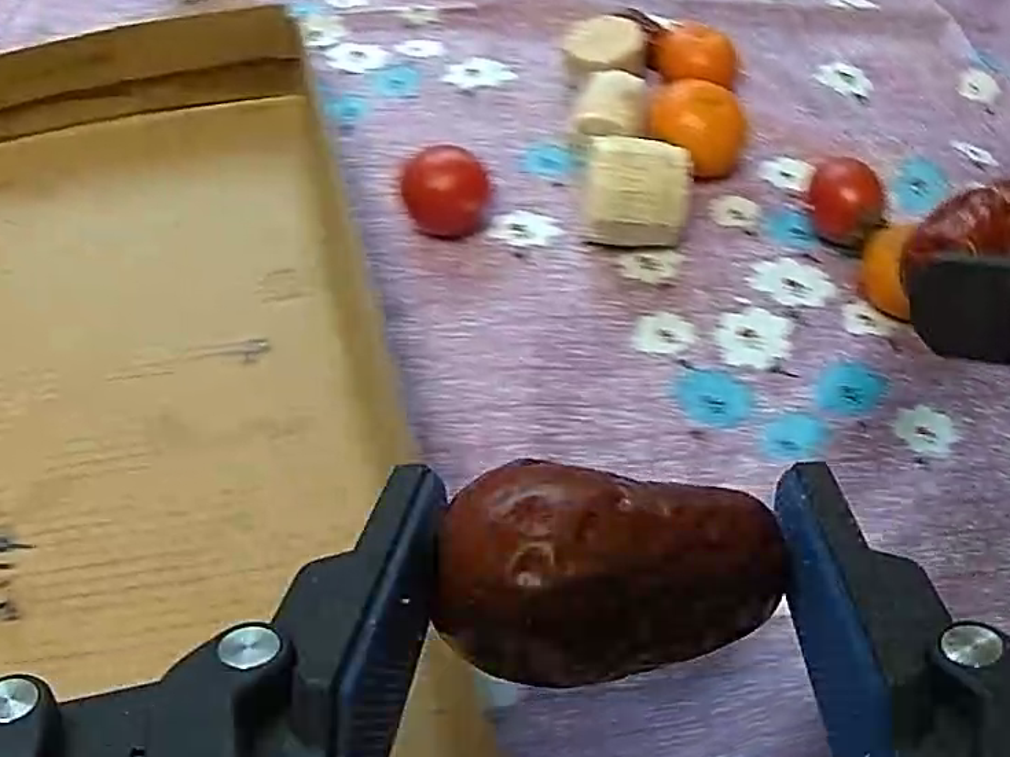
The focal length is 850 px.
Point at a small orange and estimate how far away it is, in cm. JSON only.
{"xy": [691, 111], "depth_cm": 29.6}
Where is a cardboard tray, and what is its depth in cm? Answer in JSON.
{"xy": [58, 385], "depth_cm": 20.9}
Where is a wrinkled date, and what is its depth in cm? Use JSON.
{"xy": [569, 577], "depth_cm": 9.4}
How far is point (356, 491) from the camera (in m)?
0.207
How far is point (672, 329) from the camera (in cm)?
25.8
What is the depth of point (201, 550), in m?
0.185
